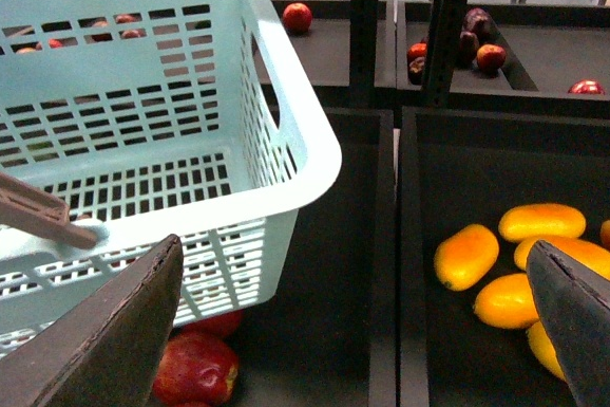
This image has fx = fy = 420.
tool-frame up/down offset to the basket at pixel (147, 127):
down: 13 cm
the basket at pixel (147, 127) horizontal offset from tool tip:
left: 20 cm
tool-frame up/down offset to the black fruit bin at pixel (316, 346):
down: 37 cm
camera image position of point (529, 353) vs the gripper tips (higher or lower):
lower
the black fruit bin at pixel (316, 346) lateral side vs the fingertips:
left
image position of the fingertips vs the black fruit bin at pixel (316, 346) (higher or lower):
higher
